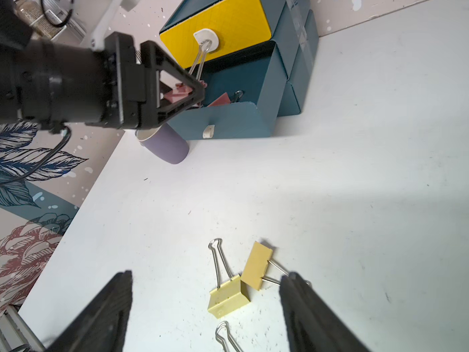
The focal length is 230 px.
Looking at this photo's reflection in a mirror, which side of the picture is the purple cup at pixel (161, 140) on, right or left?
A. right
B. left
A. right
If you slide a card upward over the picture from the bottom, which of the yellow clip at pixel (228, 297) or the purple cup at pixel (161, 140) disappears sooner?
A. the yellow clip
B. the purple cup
A. the yellow clip
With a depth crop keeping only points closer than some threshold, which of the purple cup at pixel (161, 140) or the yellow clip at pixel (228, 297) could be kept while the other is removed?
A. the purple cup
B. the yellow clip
B. the yellow clip
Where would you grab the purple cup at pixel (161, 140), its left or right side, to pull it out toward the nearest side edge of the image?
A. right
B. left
B. left
